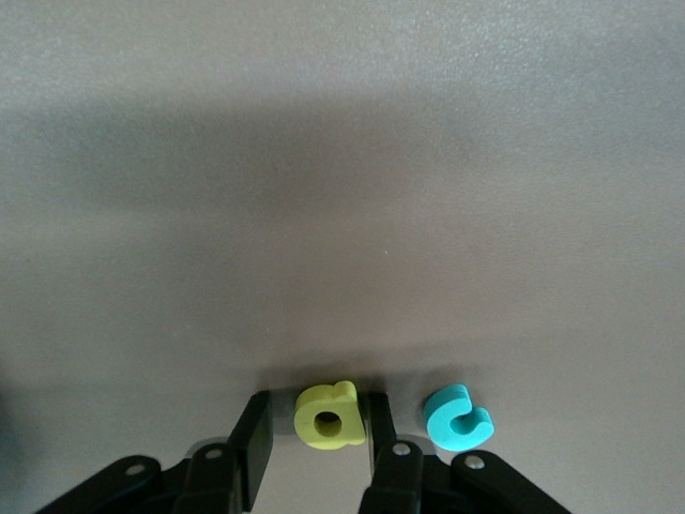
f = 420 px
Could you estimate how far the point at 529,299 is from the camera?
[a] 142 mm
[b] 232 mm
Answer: a
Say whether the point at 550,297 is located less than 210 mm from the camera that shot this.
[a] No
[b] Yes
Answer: b
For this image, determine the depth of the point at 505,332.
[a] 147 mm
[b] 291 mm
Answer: a
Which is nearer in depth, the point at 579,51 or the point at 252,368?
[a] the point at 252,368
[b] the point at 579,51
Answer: b
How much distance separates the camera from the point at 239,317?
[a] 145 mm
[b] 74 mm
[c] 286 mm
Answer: a
